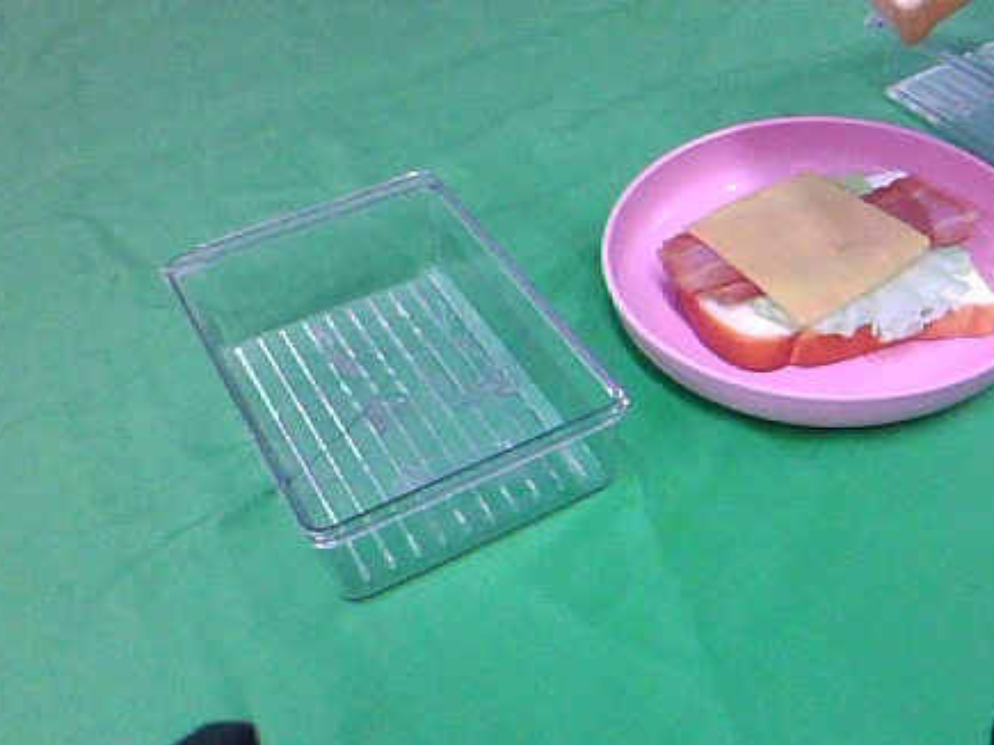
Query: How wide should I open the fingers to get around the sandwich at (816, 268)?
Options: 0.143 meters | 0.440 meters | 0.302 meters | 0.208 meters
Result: 0.143 meters
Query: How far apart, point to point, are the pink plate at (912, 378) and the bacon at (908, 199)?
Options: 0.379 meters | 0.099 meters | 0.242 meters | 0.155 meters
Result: 0.099 meters
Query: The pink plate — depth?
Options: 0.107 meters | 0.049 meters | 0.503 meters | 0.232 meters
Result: 0.503 meters
